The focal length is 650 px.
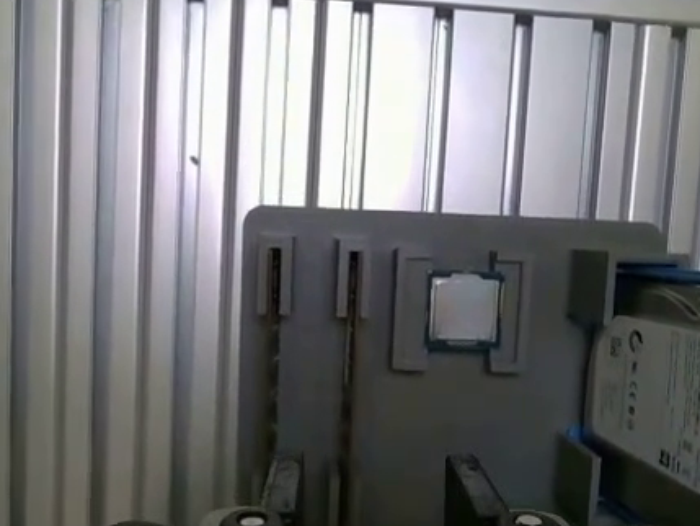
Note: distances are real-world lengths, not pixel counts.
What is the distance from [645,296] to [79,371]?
10.35 inches

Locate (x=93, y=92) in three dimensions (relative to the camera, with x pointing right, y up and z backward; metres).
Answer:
(-0.122, 0.081, -0.306)

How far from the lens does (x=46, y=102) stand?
0.30m

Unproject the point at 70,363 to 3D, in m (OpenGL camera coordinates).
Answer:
(-0.137, -0.049, -0.309)

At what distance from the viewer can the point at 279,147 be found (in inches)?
12.37

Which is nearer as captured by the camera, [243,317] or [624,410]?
[624,410]

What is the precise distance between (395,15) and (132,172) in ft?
0.48

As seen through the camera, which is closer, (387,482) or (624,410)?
(624,410)

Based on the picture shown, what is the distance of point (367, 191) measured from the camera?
0.32m

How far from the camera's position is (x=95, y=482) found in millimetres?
312

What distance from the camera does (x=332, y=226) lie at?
30.8 centimetres

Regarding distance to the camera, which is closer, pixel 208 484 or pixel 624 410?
pixel 624 410

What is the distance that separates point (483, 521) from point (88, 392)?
9.66 inches

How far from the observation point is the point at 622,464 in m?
0.28

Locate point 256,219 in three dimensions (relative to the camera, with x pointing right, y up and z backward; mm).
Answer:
(-44, 20, -307)

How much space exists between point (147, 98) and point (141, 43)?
26 mm

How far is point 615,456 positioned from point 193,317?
20.7 centimetres

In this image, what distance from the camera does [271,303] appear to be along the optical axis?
0.29 m

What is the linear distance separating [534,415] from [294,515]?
0.23 m

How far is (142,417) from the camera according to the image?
31.3 cm

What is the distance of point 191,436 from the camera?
0.32 metres
